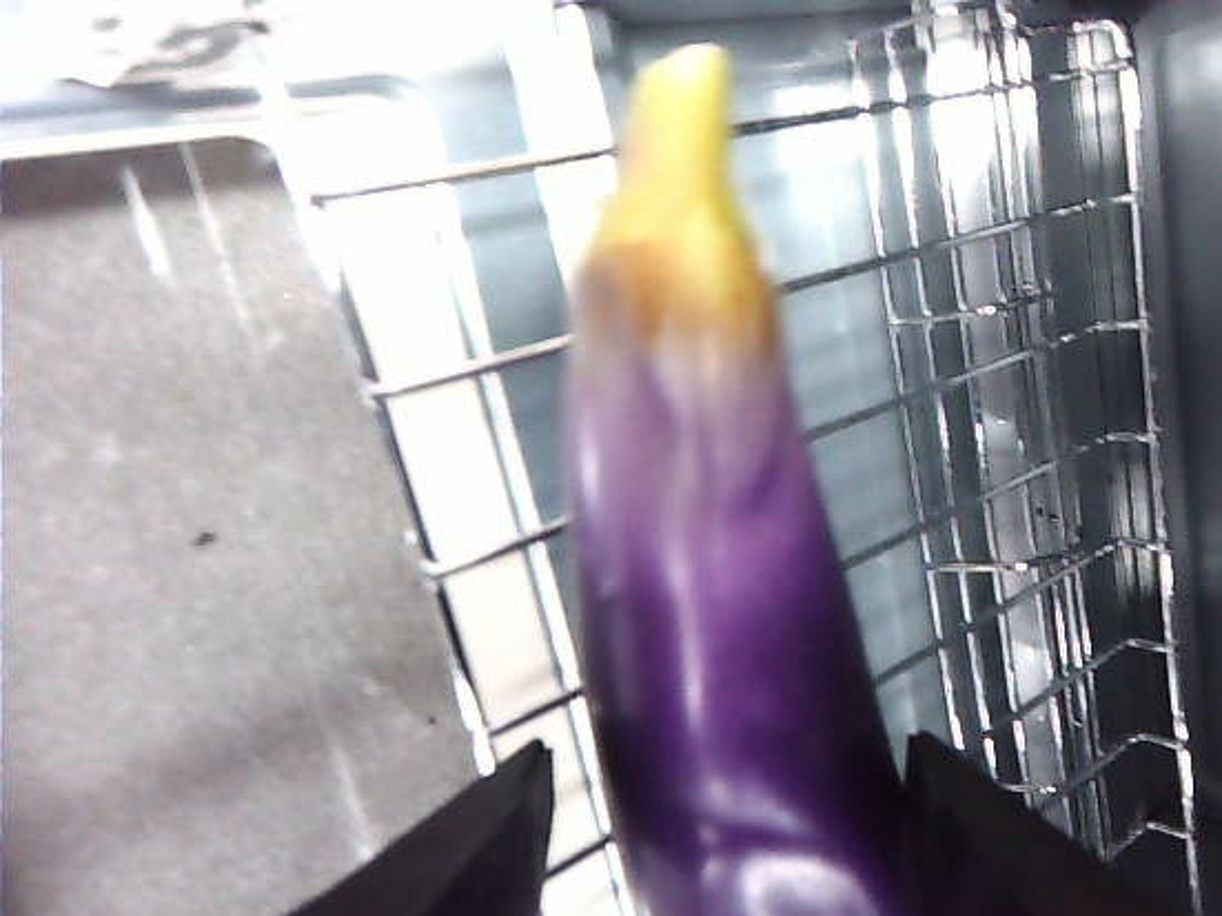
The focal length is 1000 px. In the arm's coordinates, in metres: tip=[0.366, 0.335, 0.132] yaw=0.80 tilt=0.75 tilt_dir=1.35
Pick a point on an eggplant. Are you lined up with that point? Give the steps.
Eggplant: pixel (732, 666)
Where the gripper would land if lowered vertically: (735, 769)
Error right in the image ≈ -0.007 m
Error up in the image ≈ 0.014 m
Image right, in the arm's axes = (cos(yaw), sin(yaw)) = (cos(0.80), sin(0.80)) = (0.697, 0.717)
Image up, in the arm's axes = (-sin(yaw), cos(yaw)) = (-0.717, 0.697)
Move = error right * image right + error up * image up = -0.007 * (0.697, 0.717) + 0.014 * (-0.717, 0.697) = (-0.015, 0.005) m
Target = tip + move = (0.366, 0.335) + (-0.015, 0.005) = (0.351, 0.340) m
Length of the move = sqrt((-0.015)^2 + 0.005^2) = 0.016 m
Lined up (within 0.02 m)? 0.016 < 0.02, so yes
